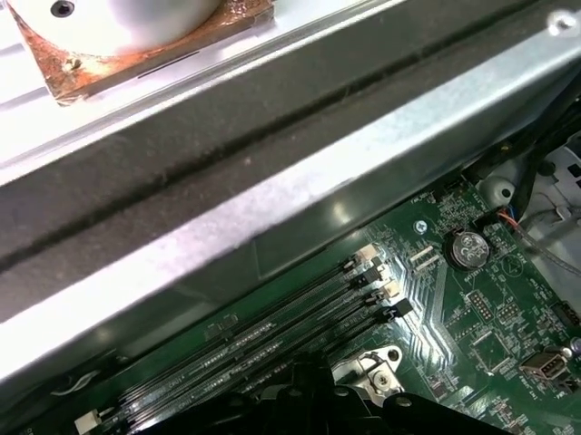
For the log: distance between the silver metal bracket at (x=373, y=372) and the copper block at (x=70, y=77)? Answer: 24.8cm
